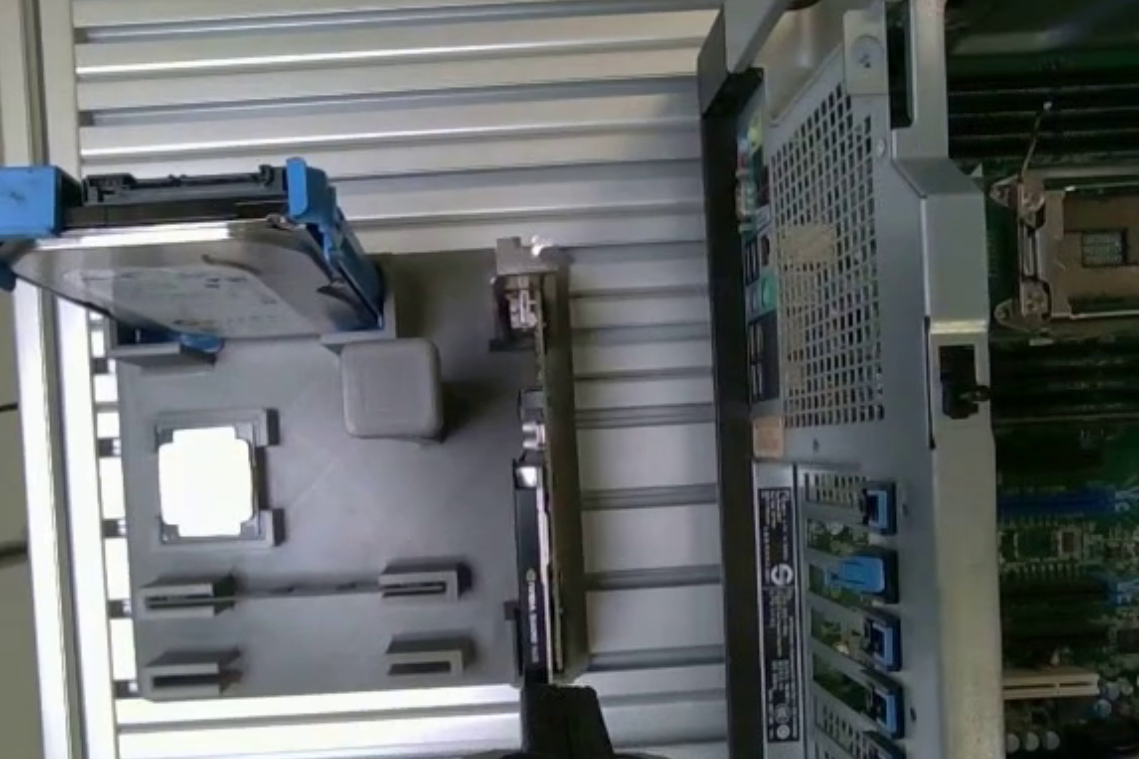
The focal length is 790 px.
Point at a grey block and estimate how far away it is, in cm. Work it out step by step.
Position in the image: (390, 380)
Edges: (388, 342), (395, 437)
Apparent span = sqrt((395 - 388)^2 + (437 - 342)^2) = 95 px
Actual span ≈ 2.8 cm
Distance from the camera = focal length * actual span / apparent span = 790 * 2.8 / 95 = 23.3 cm
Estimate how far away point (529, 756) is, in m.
0.118
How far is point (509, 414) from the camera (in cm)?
37.3
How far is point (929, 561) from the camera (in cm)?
21.4
